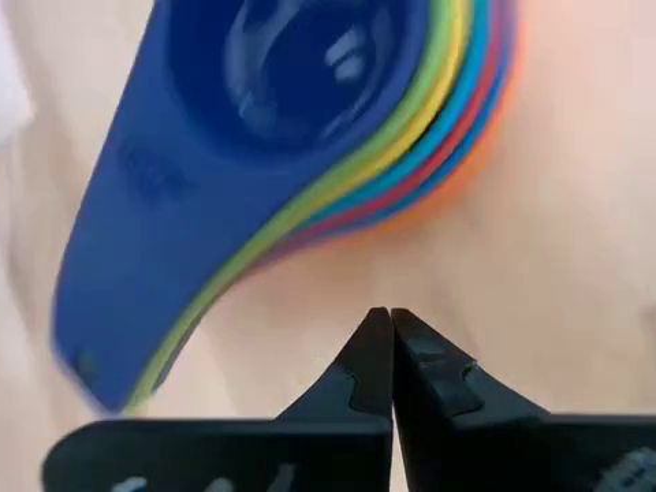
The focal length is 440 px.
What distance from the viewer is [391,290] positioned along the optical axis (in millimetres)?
146

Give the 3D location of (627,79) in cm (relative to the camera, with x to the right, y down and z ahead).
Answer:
(8.5, -4.7, 12.2)

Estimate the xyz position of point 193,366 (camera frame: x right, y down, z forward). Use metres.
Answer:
(-0.052, 0.047, 0.174)

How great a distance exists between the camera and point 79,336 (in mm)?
108

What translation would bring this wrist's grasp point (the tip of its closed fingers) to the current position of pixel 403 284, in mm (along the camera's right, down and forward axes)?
(9, -7, 36)

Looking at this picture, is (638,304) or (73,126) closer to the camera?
(638,304)

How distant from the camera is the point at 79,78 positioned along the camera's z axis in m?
0.20

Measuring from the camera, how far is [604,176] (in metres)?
0.12

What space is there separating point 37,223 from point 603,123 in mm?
227

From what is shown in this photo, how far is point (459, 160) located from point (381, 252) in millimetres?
38

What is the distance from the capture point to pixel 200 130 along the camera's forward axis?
0.09 m

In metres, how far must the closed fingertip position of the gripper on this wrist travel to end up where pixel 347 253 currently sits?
0.05

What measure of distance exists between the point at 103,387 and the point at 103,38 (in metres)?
0.15

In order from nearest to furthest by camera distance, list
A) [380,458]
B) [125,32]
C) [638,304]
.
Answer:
[380,458] → [638,304] → [125,32]

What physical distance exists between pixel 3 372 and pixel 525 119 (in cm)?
24.6

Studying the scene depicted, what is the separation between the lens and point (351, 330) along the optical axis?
0.15 m

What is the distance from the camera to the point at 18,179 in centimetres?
21.0

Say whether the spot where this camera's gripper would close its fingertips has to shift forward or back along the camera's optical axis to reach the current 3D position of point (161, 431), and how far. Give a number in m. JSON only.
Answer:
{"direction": "back", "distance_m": 0.073}

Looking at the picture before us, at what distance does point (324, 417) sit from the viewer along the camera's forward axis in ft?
0.19

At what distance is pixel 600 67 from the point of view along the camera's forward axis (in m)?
0.12

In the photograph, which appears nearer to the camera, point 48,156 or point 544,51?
point 544,51

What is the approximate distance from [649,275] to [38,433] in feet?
0.82

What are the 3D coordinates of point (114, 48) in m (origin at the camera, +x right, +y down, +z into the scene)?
(-0.089, -0.082, 0.190)

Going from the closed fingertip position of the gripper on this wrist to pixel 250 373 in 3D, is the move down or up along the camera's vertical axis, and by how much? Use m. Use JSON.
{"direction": "down", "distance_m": 0.028}

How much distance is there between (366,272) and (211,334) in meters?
0.07

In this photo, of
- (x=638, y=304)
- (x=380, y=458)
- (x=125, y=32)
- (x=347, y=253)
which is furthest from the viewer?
(x=125, y=32)

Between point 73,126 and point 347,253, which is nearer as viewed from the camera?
point 347,253
